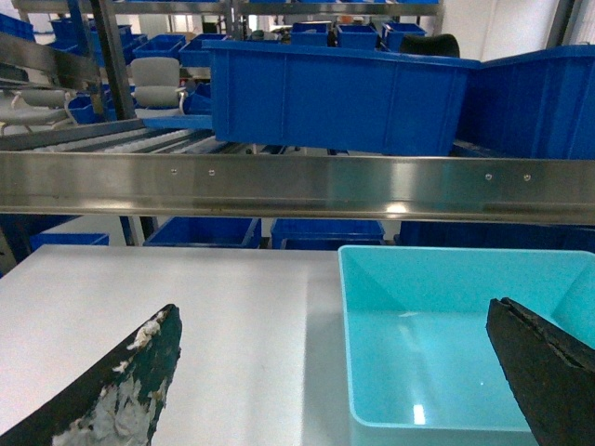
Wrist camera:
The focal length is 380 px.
Prompt: Could you check which is nearer to the camera, the surface at <346, 332> or the surface at <301, 50>? Reply in plain English.
Response: The surface at <346, 332>, I think.

Prompt: Could you check which is nearer to the camera, the surface at <296, 408> or the surface at <365, 423>? Reply in plain English.
Response: The surface at <365, 423>, I think.

Prompt: Could you check which is nearer to the camera, the surface at <284, 142> or the surface at <120, 355>? Reply in plain English.
Response: The surface at <120, 355>, I think.

Prompt: Give me the depth of the surface at <569, 428>. (Unit: millimeters) Reply in plain English.
Response: Estimated at 77 millimetres.

